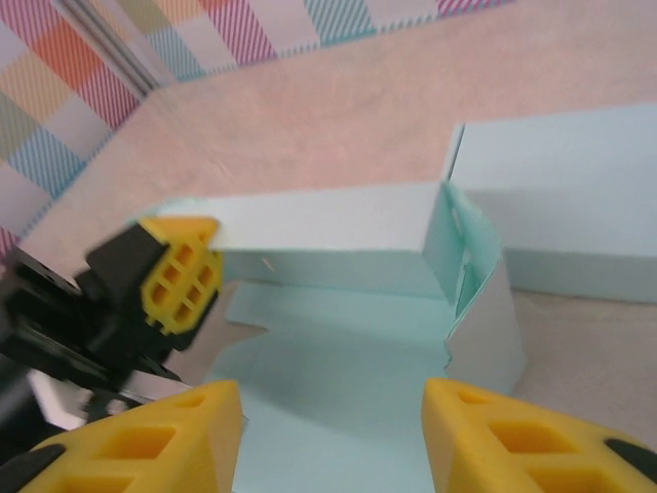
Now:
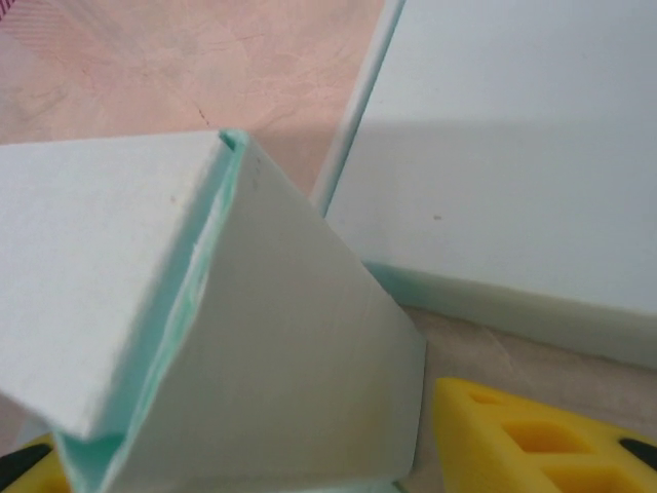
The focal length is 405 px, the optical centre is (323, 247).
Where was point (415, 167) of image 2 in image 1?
[481, 203]
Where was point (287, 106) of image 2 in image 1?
[382, 182]
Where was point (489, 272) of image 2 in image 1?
[521, 241]
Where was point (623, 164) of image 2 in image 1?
[574, 197]
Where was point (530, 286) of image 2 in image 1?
[540, 244]
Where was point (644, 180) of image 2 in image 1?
[582, 202]
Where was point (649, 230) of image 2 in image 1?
[585, 220]
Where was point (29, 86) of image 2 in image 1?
[161, 171]
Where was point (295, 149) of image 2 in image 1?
hidden
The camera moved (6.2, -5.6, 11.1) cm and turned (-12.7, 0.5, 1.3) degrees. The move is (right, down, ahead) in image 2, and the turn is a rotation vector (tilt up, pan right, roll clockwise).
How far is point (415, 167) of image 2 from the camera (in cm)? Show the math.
In image 1: (481, 203)
Lens distortion: small
Without the rotation = (481, 203) rotated by (12.7, -0.5, -1.3) degrees = (483, 105)
Parallax in x = 483 - 415 = 68 px
Pixels from centre = 483 - 323 = 160 px
Depth = (focal length * move right - pixels from centre * move ahead) / parallax = (405 * 6.2 - 160 * 11.1) / 68 = (2511 - 1776) / 68 = 735 / 68 = 10.8 cm
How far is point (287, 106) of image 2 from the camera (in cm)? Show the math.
In image 1: (382, 182)
Lens distortion: small
Without the rotation = (382, 182) rotated by (12.7, -0.5, -1.3) degrees = (379, 84)
Parallax in x = 379 - 287 = 92 px
Pixels from centre = 379 - 323 = 56 px
Depth = (focal length * move right - pixels from centre * move ahead) / parallax = (405 * 6.2 - 56 * 11.1) / 92 = (2511 - 621.6) / 92 = 1889.4 / 92 = 20.5 cm
